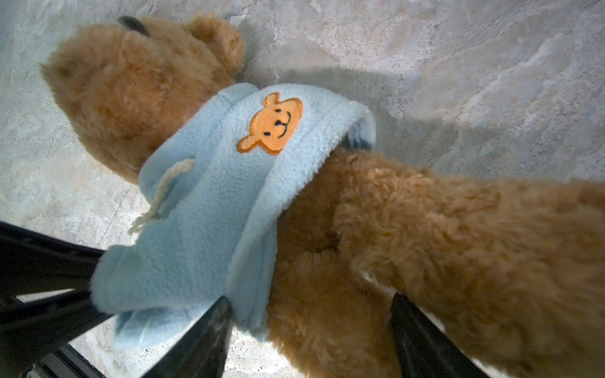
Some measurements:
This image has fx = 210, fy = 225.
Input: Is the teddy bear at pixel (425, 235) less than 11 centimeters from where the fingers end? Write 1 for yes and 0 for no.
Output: 1
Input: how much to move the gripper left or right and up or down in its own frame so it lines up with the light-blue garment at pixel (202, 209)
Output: 5.0 centimeters left, then 3.3 centimeters up
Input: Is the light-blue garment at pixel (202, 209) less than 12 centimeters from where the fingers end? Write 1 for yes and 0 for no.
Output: 1
